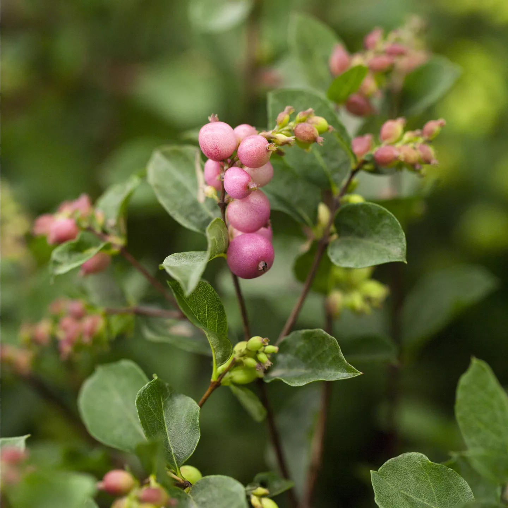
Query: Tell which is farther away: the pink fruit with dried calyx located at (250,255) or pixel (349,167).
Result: Pixel (349,167)
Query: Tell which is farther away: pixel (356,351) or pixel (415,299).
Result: Pixel (415,299)
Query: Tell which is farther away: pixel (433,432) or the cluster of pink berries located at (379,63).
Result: Pixel (433,432)
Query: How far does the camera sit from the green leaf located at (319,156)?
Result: Roughly 214 millimetres
